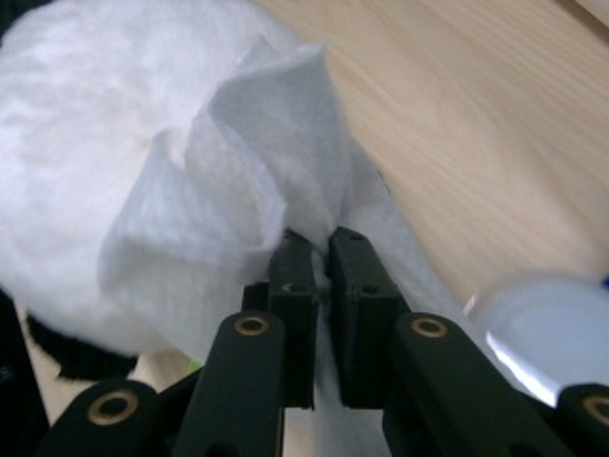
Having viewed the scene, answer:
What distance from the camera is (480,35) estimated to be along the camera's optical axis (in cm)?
24.0

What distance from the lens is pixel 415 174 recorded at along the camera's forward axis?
207mm

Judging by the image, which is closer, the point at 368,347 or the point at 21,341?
the point at 368,347

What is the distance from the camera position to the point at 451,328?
0.070 metres

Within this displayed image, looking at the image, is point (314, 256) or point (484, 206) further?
point (484, 206)

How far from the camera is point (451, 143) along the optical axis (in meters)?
0.212

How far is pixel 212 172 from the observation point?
0.335 feet

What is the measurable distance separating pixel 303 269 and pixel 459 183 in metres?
0.140

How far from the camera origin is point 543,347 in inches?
4.97

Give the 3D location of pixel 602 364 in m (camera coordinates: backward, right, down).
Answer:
(-0.124, 0.084, 0.039)

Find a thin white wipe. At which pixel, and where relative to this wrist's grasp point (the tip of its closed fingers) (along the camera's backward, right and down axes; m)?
(233,191), offset (0.011, -0.018, -0.016)

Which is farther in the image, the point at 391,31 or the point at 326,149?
the point at 391,31

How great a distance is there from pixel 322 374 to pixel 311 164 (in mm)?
57

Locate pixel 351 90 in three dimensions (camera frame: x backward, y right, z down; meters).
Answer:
(-0.235, 0.026, -0.078)

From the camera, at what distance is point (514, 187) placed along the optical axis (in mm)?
198

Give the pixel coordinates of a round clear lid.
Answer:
[569, 334]

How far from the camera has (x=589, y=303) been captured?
130 millimetres

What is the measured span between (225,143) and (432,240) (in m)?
0.119

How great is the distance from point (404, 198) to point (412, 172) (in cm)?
1.5
